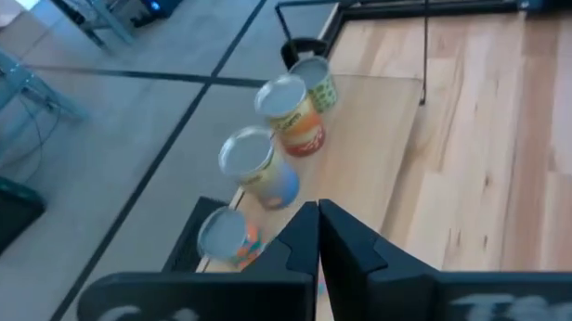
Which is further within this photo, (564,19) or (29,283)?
(29,283)

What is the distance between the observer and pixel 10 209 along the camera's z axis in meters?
1.855

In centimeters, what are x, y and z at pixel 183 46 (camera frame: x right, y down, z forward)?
(-83.3, -92.4, 243.7)

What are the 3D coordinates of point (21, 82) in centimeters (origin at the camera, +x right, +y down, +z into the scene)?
(-197.3, -58.7, 223.7)

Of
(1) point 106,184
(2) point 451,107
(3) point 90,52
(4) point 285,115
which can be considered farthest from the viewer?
(3) point 90,52

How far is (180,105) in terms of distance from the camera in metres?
2.023

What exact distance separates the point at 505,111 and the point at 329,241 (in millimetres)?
434

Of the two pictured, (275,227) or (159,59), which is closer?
(275,227)

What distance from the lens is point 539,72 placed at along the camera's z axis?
1.347 ft

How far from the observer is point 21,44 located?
3565 millimetres

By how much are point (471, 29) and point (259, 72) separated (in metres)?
1.534

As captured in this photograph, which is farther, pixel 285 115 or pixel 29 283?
pixel 29 283

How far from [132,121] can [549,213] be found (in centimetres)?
229.5

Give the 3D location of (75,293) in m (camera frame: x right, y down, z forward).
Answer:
(-1.051, 0.666, 1.494)

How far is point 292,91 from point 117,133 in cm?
212.9

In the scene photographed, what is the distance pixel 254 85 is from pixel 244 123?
29.1 centimetres

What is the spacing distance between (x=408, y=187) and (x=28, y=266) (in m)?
2.188

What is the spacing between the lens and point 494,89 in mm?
422

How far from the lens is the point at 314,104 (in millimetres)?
438

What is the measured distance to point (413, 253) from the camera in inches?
13.92

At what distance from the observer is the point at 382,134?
0.400 metres

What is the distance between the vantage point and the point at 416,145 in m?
0.422

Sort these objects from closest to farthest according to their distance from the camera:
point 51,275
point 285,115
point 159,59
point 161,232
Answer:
point 285,115
point 161,232
point 51,275
point 159,59
